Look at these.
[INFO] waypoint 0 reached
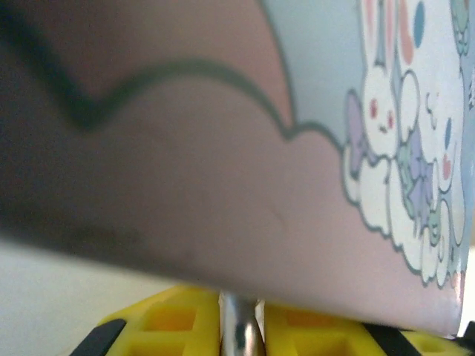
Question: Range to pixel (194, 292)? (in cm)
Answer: ~7.5 centimeters.

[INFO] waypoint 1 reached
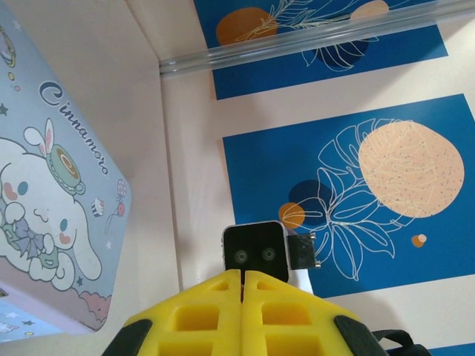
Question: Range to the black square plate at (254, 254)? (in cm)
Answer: ~18.6 centimeters.

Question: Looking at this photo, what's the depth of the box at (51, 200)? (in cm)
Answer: ~17.1 centimeters.

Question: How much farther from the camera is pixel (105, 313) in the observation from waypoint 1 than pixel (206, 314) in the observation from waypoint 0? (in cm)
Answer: 13.6 centimeters.

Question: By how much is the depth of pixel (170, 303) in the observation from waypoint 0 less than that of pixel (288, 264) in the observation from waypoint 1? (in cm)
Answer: 11.0 centimeters.

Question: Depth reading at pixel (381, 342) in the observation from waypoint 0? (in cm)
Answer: ~5.5 centimeters.

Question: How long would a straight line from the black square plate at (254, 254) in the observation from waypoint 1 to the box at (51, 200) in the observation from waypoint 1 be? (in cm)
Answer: ~12.6 centimeters.

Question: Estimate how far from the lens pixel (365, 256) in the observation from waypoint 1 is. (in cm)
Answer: ~64.3 centimeters.

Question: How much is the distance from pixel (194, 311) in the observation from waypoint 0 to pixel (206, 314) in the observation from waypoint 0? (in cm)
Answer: ~0.4 centimeters.

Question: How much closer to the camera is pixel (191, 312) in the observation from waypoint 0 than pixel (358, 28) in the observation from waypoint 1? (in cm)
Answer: 71.7 centimeters.

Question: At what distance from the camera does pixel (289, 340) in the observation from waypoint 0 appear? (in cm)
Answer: ~5.6 centimeters.

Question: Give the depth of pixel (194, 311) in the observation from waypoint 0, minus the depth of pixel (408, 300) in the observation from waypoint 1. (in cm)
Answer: -54.2 centimeters.

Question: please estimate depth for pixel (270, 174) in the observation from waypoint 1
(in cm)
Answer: ~71.6 centimeters.

